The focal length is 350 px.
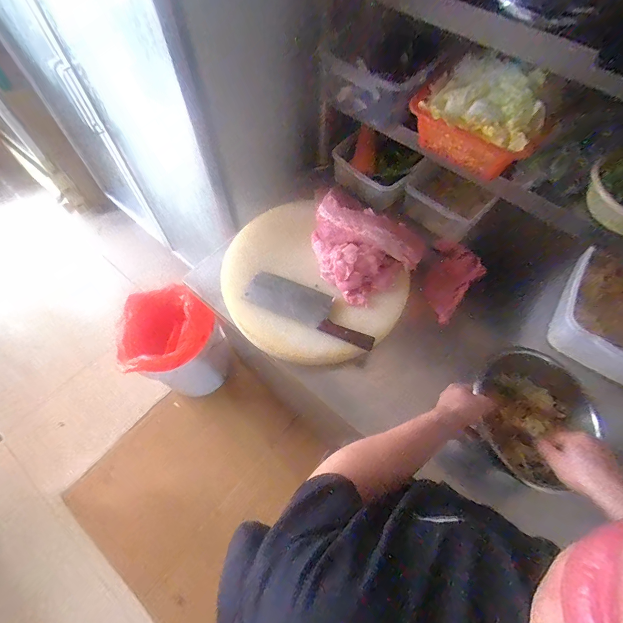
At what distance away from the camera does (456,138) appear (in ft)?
2.002

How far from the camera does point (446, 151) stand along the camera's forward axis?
2.168 ft

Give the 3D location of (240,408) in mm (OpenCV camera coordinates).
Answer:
(-299, 405, 1478)

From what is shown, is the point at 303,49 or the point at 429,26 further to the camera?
the point at 303,49

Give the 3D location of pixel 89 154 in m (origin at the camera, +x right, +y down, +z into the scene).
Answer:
(-0.939, -0.661, 1.490)

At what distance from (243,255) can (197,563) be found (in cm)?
117.0

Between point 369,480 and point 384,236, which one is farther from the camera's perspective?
point 384,236

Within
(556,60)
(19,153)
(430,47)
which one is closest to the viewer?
(556,60)

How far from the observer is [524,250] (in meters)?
0.759

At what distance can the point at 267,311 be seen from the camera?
2.471 ft

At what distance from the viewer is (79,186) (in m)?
1.674

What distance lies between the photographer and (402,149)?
0.766 metres

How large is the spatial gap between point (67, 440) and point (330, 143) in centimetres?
146.4

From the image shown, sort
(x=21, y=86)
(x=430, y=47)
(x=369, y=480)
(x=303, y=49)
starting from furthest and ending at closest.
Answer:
(x=21, y=86) → (x=303, y=49) → (x=430, y=47) → (x=369, y=480)

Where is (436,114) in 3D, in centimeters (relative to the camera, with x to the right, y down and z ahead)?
(20.9, -32.9, 59.1)

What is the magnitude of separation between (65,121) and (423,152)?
141.6 centimetres

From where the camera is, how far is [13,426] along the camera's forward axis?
1.422m

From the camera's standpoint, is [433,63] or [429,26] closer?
[429,26]

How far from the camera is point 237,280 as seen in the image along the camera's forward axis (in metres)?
0.788

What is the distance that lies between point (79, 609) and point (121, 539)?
0.933 feet

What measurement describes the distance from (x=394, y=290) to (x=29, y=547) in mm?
1554

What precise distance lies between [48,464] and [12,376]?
437 mm

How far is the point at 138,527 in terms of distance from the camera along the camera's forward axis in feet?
4.171
